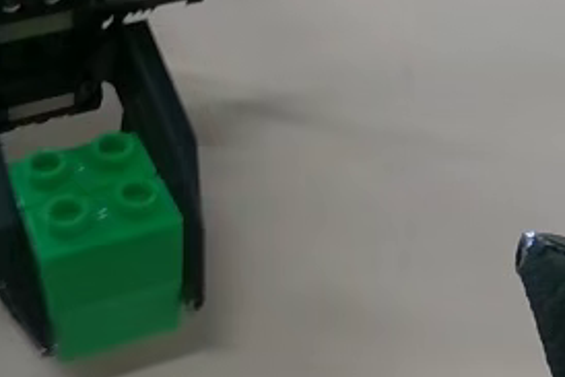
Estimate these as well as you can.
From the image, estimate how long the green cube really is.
5 centimeters
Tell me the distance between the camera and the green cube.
18 centimeters
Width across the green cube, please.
3 centimeters
